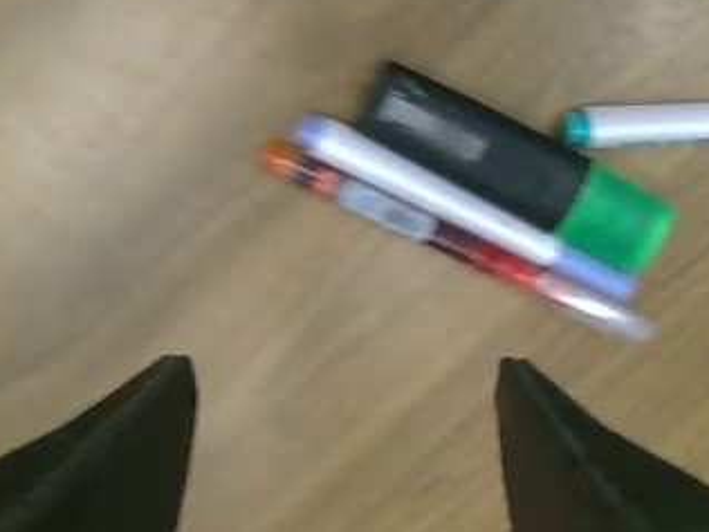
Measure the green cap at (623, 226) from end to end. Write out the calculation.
Physical size: about 3.2 cm
Edge pixels: (574, 200), (659, 246)
Size in pixels = sqrt((659 - 574)^2 + (246 - 200)^2) = 97 px
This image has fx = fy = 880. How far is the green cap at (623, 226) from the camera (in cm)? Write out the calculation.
Distance from the camera = focal length * physical size / size in pixels = 880 * 3.2 / 97 = 29.0 cm
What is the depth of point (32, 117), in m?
0.275
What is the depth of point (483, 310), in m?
0.305
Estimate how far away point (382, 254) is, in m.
0.296
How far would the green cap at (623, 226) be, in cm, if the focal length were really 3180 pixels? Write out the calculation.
Distance from the camera = focal length * physical size / size in pixels = 3180 * 3.2 / 97 = 104.9 cm
